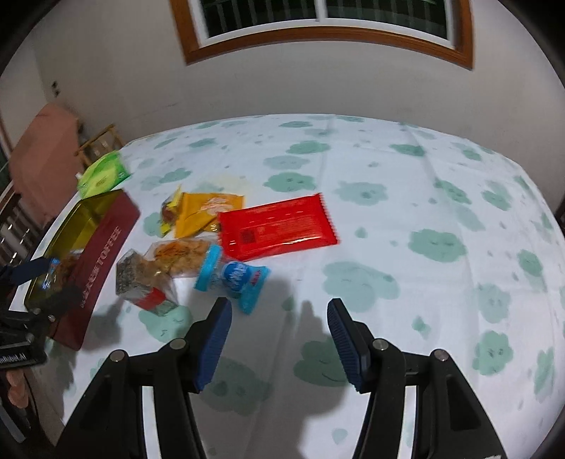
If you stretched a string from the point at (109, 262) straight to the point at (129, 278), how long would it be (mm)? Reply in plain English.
The distance of the point at (109, 262) from the point at (129, 278) is about 139 mm.

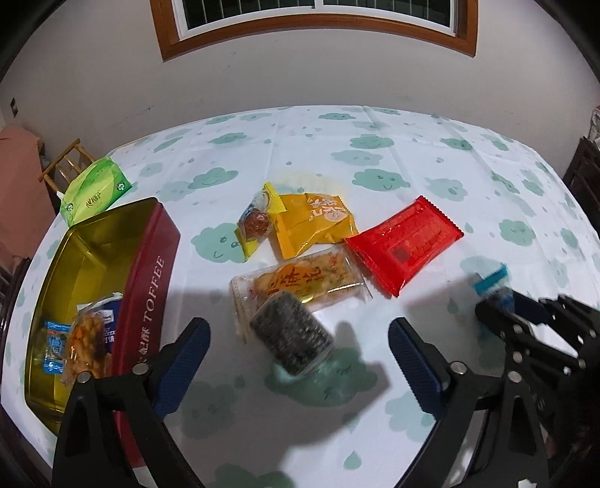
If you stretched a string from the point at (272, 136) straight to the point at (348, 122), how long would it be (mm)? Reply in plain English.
The distance of the point at (272, 136) from the point at (348, 122) is about 141 mm.

